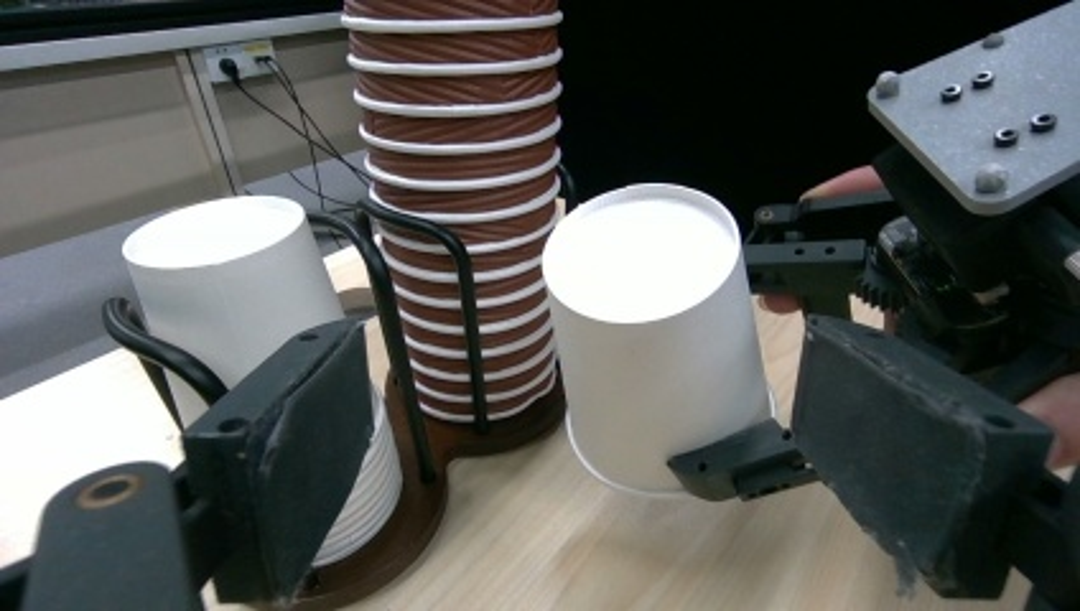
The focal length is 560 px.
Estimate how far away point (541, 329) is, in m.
0.27
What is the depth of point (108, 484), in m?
0.06
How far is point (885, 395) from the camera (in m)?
0.07
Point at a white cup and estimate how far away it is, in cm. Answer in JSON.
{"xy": [655, 339], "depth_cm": 14.7}
